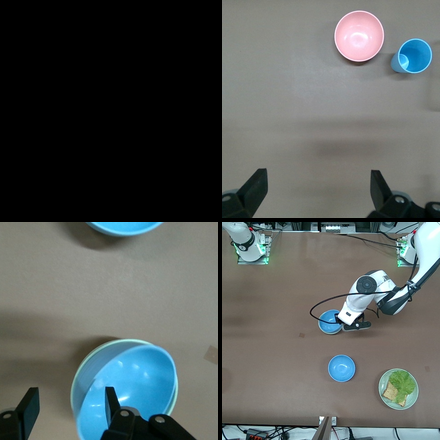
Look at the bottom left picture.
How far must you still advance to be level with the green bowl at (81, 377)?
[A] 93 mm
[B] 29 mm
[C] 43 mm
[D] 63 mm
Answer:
[C] 43 mm
